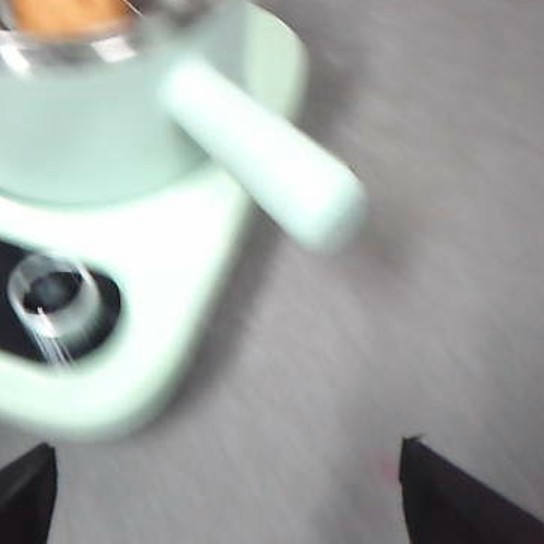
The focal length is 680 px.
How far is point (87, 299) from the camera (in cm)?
27.1
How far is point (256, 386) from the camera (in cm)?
33.0
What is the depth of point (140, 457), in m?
0.31
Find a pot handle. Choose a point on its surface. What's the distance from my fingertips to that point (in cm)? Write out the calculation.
Where the fingertips would meet: pixel (232, 464), depth ≈ 12.3 cm
Pot handle: pixel (302, 187), depth ≈ 23.7 cm
Forward = object depth - fingertip depth = 23.7 - 12.3 = 11.4 cm
Right of the fingertips ≈ 2.6 cm
Down from the fingertips ≈ -7.0 cm
Straight-line distance = √(forward² + right² + down²) = √(11.4² + 2.6² + (-7.0)²) = 13.6 cm
